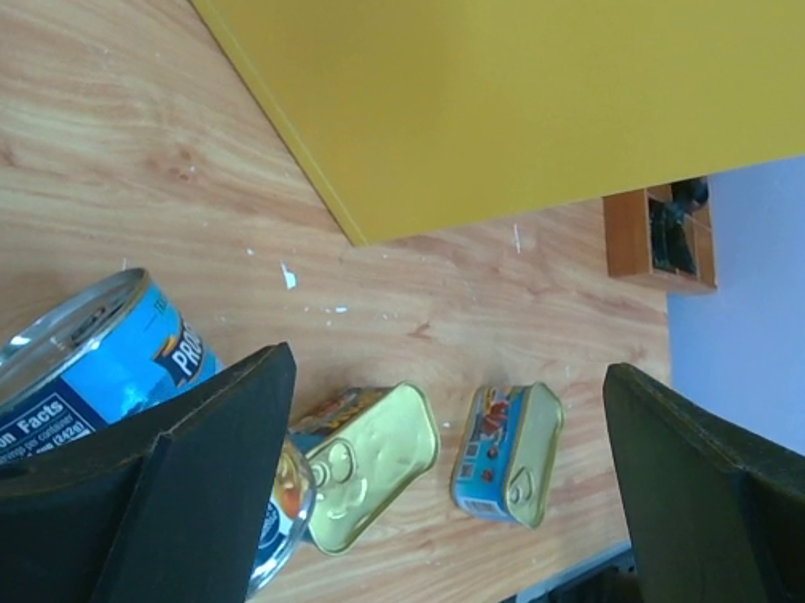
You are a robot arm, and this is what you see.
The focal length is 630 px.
Input: How far is the toppled blue can located at (75, 374) from my fingertips, in centimeters?
Output: 11.7
